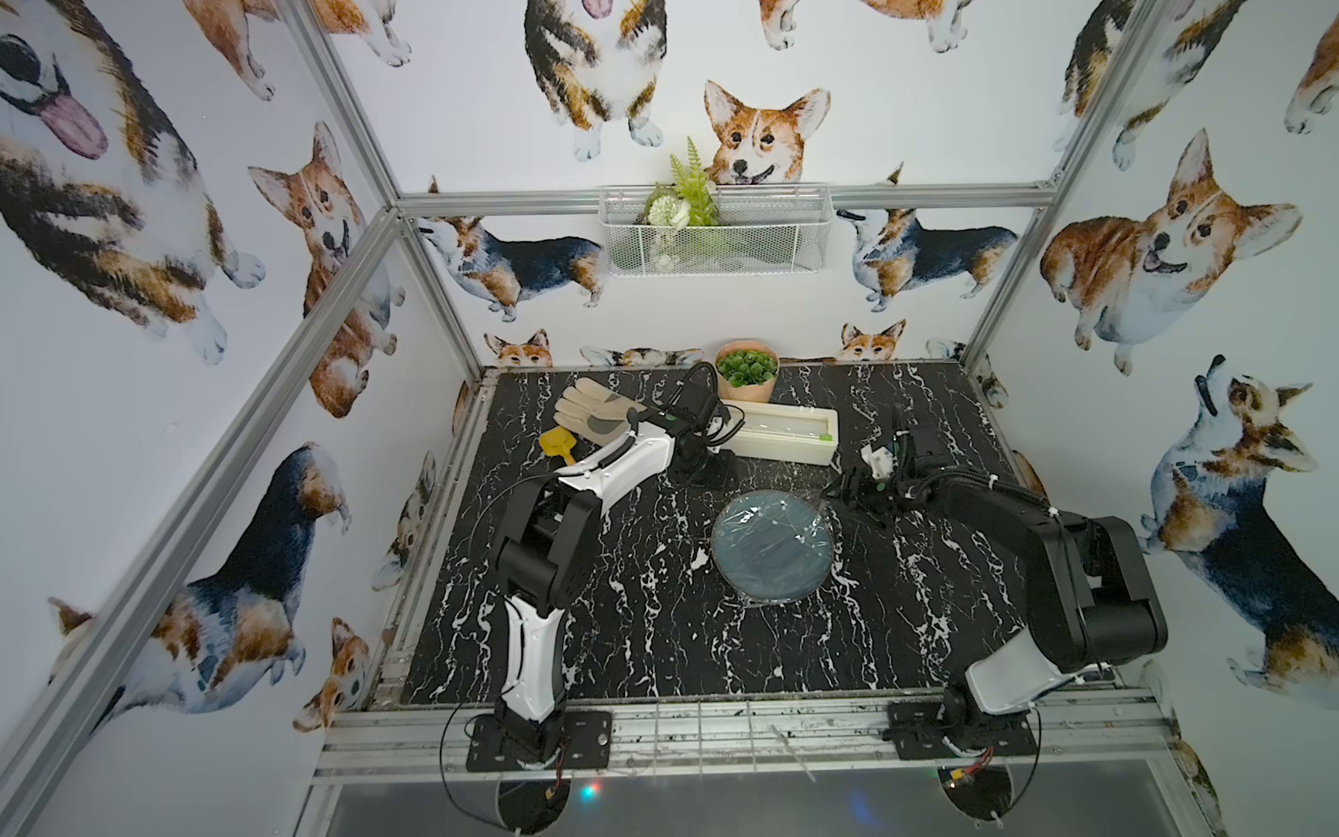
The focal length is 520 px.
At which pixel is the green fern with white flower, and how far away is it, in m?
(686, 199), 0.835 m
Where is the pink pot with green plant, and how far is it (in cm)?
(746, 370), 103.4 cm
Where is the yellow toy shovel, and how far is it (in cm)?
(557, 441), 108.8 cm
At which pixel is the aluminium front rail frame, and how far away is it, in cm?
(1086, 734), 76.7 cm
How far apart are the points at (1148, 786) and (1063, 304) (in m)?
0.76
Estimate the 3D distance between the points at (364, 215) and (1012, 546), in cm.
107.0
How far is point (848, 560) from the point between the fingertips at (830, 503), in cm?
10.6
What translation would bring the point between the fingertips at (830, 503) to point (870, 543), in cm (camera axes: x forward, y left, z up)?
1.5, -7.5, -7.7
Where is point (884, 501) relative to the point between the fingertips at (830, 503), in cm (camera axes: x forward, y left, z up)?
-12.0, -5.5, 2.4
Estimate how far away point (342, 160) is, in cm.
82.7
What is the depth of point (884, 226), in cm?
102.1
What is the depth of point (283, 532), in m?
0.69
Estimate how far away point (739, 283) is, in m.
1.12
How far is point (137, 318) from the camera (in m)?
0.51
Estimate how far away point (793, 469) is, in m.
1.06
